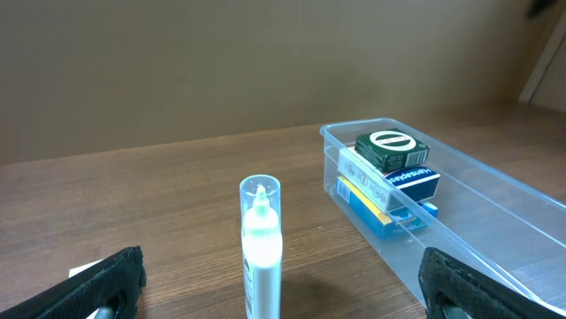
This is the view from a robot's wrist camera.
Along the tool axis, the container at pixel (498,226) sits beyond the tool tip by 0.18 m.
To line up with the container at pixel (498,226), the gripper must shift right.
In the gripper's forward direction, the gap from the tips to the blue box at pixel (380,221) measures 0.18 m.
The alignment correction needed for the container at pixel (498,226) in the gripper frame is 0.24 m to the right and 0.13 m down.
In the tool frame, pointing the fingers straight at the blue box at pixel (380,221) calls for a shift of 0.11 m to the right and 0.13 m down.
